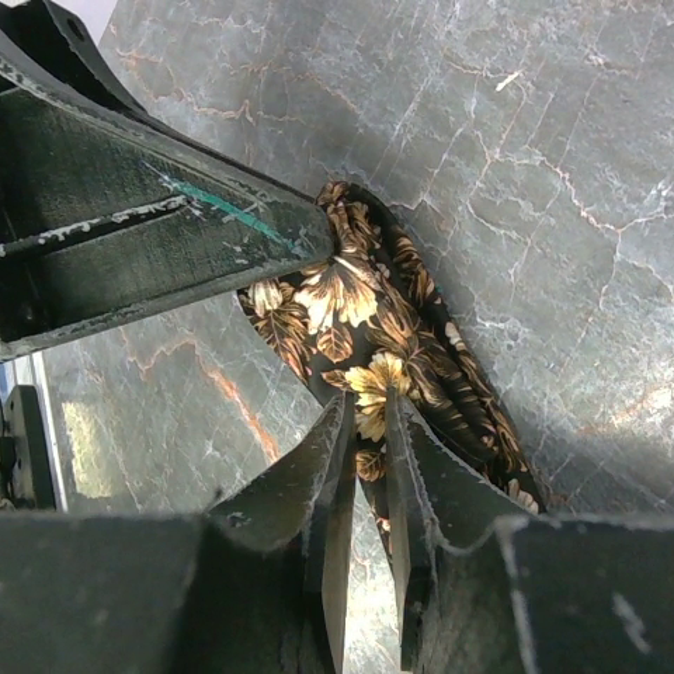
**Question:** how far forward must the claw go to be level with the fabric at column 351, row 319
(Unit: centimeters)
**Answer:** 1.4 cm.

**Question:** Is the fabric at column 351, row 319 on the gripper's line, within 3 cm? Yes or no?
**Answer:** Yes.

